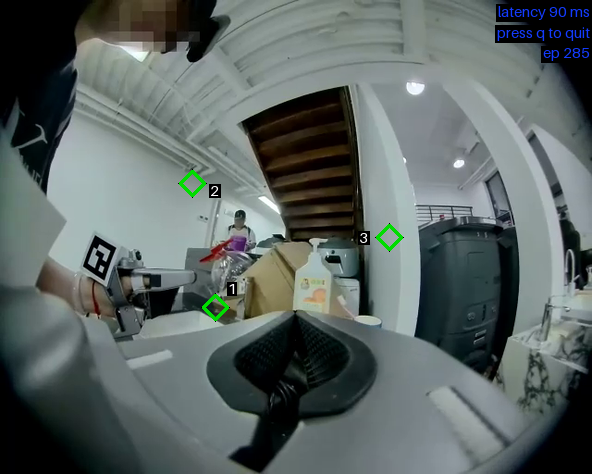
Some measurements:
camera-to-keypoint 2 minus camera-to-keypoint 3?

139 centimetres.

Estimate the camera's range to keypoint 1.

58 centimetres.

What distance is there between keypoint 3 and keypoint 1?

99 centimetres.

